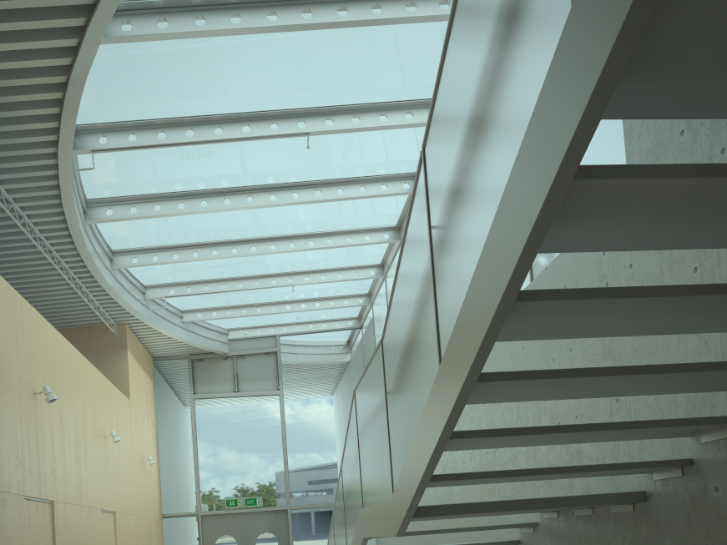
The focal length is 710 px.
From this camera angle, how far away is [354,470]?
6.15 metres

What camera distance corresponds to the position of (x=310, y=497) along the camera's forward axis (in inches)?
600

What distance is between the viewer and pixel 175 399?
15664 millimetres

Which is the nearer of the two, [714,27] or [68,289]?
[714,27]

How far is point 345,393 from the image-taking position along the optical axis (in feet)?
53.1

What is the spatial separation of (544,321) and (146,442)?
1257 centimetres

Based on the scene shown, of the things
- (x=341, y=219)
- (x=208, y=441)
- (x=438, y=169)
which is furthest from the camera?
(x=208, y=441)

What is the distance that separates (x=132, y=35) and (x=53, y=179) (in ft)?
7.06

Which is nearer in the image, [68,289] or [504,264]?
[504,264]

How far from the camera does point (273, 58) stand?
7.63 meters

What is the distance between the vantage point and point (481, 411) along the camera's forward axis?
7.57 m

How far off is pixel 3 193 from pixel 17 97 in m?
1.79

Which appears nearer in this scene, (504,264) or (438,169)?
(504,264)

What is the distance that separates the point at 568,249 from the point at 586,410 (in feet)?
9.86

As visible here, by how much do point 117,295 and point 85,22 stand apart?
6122mm

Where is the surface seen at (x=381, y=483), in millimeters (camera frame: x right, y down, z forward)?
(125, 1398, 4693)

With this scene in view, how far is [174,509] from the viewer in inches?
581

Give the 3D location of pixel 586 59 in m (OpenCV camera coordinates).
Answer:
(0.48, -0.44, 1.77)

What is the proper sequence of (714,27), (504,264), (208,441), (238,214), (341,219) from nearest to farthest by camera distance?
1. (714,27)
2. (504,264)
3. (238,214)
4. (341,219)
5. (208,441)

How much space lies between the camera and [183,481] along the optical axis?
49.3ft

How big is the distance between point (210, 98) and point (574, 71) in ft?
21.9

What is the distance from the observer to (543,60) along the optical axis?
2064 mm

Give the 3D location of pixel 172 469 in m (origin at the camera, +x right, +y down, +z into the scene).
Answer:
(-4.22, 4.18, 15.09)
